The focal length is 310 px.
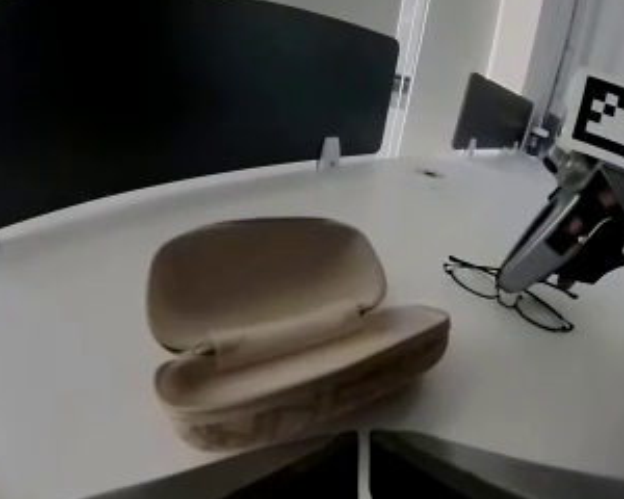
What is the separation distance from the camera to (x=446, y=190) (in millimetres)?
592

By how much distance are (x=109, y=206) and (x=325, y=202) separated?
0.986ft

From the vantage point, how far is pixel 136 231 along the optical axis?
1.156 feet

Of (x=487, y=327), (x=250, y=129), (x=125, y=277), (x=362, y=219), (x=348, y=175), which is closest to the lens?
(x=487, y=327)

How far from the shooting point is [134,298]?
0.255 m

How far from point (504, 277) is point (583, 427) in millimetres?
137

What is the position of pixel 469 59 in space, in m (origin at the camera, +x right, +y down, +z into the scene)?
(0.699, -0.923, 1.261)

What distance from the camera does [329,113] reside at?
22.30 inches

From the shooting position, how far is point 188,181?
49.4 centimetres

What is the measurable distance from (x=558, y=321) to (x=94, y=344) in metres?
0.417

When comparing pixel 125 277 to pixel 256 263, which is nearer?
pixel 256 263

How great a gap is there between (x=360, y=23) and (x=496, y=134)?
2.356 feet

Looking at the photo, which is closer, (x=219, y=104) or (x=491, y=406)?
(x=491, y=406)

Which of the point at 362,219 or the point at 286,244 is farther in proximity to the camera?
the point at 362,219

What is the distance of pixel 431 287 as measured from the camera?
11.69 inches

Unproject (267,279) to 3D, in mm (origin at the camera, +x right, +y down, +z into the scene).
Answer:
(-32, 21, 224)

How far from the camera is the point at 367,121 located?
63.7 cm

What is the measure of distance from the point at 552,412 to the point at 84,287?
0.399m

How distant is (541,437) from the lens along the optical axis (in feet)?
0.492

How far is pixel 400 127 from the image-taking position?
44.31 inches

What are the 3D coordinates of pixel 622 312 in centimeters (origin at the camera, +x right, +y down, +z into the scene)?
(38.4, 7.1, 27.1)

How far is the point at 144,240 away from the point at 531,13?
77.20 inches

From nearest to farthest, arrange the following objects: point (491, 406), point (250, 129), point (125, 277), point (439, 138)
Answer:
point (491, 406) → point (125, 277) → point (250, 129) → point (439, 138)
